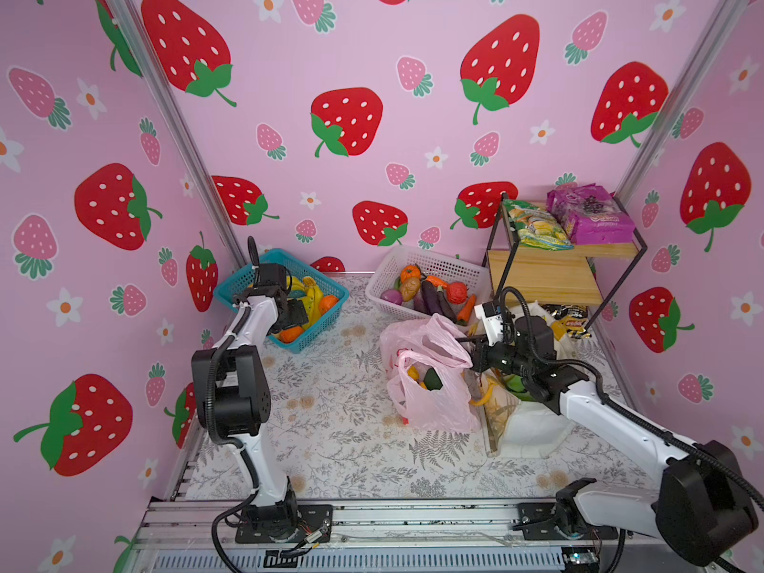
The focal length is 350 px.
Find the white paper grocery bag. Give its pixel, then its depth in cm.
(535, 430), 76.2 cm
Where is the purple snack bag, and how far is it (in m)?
(590, 214), 0.796 m
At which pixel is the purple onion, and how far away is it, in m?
(393, 296), 1.107 m
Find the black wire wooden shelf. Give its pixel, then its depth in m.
(515, 272), 0.864 m
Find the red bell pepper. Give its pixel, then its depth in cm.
(457, 292), 110.5 cm
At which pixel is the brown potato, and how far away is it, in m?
(410, 286), 1.116 m
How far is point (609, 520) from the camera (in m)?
0.581
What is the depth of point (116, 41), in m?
0.698
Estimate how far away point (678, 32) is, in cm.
74.6
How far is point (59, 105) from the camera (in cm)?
57.6
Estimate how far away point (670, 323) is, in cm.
86.6
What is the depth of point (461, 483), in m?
0.808
